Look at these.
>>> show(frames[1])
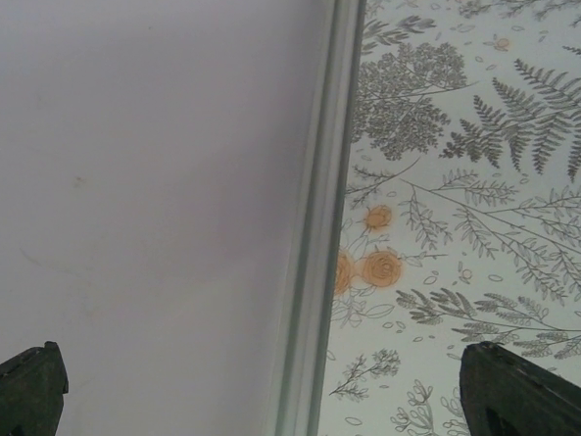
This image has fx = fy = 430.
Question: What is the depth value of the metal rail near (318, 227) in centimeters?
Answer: 37.5

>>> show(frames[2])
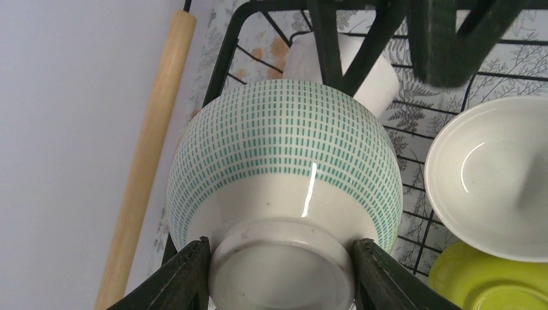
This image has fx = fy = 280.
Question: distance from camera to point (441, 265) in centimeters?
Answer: 25.0

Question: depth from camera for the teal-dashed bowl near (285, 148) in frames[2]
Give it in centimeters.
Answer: 9.0

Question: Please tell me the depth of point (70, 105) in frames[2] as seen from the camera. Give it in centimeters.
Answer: 31.6

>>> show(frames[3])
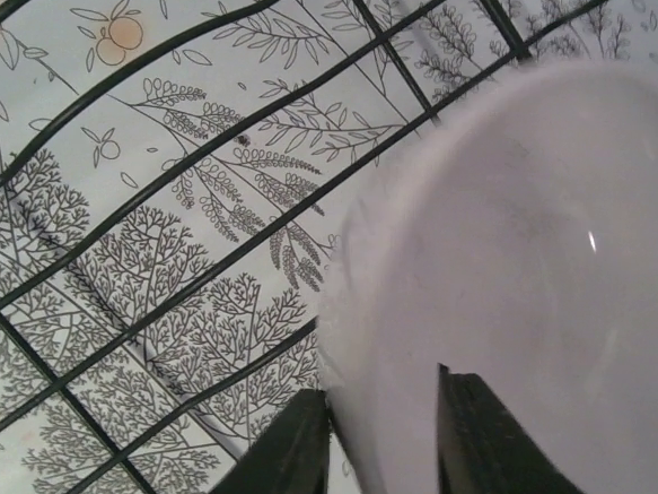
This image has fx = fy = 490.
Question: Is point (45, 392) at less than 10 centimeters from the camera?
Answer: No

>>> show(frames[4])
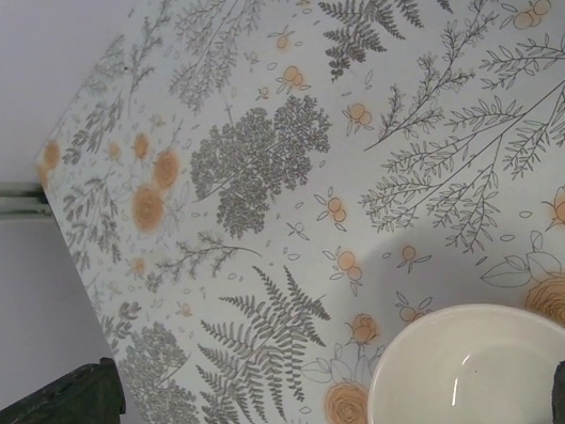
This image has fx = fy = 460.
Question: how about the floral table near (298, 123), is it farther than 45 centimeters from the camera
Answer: No

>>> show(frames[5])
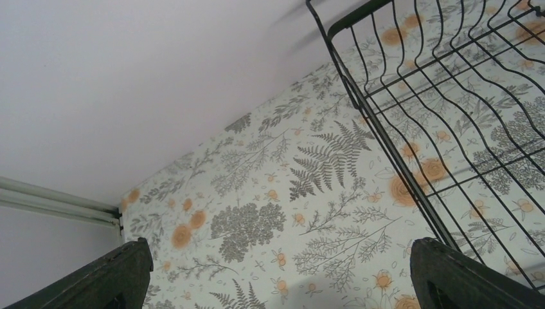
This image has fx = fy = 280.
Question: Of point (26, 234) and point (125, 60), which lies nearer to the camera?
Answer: point (125, 60)

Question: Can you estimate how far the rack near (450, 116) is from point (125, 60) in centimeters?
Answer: 43.7

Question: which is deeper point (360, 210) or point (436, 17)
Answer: point (436, 17)

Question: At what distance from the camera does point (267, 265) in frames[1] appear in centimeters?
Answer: 35.6

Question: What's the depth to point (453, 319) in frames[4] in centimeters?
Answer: 20.5

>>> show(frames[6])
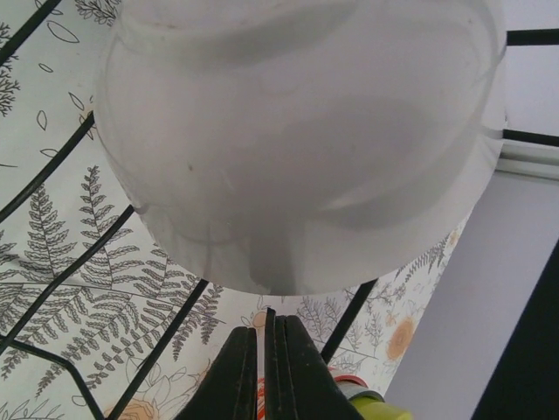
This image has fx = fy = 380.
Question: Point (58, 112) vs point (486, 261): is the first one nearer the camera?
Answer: Yes

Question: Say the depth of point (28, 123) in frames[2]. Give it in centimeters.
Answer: 28.6

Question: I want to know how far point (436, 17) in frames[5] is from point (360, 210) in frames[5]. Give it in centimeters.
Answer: 34.0

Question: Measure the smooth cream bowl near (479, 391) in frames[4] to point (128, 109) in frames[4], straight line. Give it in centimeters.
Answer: 35.8

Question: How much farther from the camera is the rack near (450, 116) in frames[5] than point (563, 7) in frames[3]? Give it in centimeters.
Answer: 20.8

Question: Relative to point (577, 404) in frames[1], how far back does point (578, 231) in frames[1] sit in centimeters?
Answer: 20.6

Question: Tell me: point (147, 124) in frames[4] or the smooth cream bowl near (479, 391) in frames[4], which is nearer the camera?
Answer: smooth cream bowl near (479, 391) in frames[4]

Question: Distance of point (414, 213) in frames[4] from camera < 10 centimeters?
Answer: No

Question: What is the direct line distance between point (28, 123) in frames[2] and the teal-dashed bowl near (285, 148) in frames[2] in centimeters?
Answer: 32.6

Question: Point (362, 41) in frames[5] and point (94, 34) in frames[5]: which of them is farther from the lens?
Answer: point (362, 41) in frames[5]

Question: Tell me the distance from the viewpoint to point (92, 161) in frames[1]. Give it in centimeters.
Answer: 19.8

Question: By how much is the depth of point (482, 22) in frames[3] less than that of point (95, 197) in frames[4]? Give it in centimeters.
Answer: 28.7

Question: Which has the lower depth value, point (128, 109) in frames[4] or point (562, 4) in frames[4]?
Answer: point (562, 4) in frames[4]

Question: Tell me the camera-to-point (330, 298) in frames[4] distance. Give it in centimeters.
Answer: 30.3

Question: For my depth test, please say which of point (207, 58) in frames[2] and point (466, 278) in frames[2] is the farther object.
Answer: point (207, 58) in frames[2]

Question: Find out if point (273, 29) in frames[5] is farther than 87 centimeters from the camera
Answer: No

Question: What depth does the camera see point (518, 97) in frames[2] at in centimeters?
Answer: 20.1

